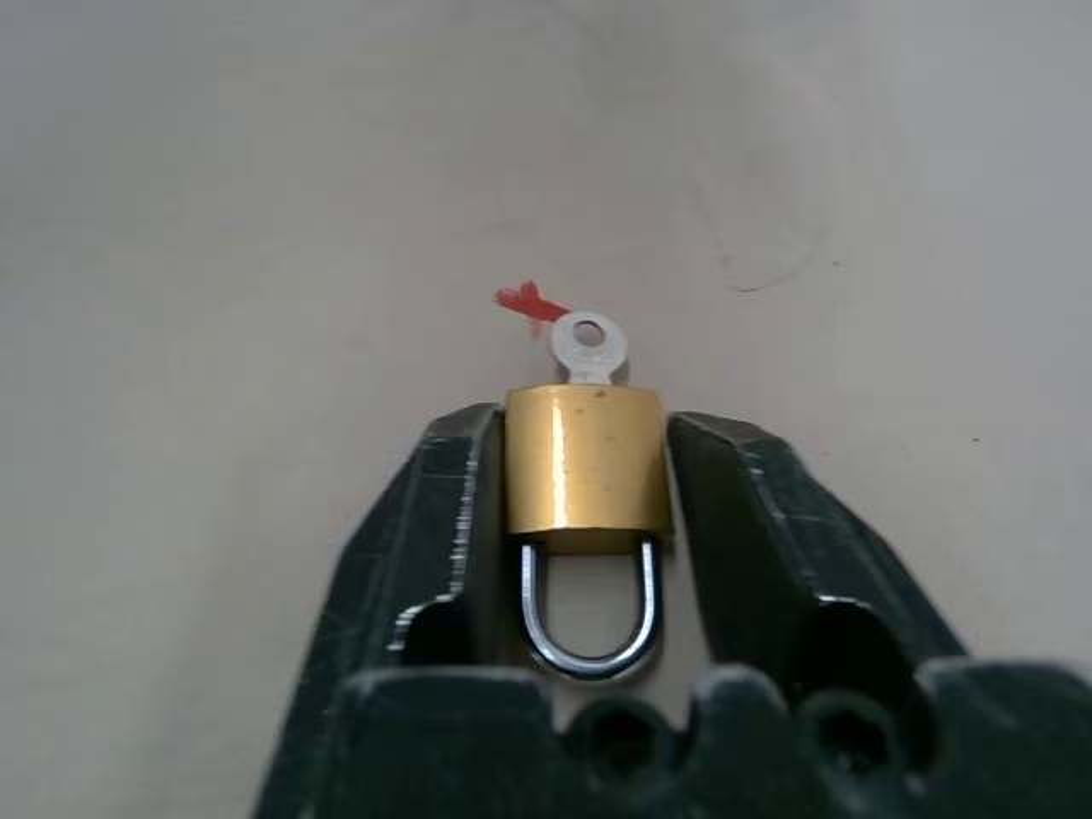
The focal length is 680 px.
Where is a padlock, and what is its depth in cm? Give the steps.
Pixel: (586, 470)
Edges: (508, 499), (668, 493)
Apparent size = √((668 - 508)² + (499 - 493)²) = 160 px
Actual size ≈ 2.3 cm
Distance from the camera = focal length × actual size / apparent size = 680 × 2.3 / 160 = 9.8 cm
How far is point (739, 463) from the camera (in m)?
0.081
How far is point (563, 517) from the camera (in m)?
0.089
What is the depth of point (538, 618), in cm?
8.9
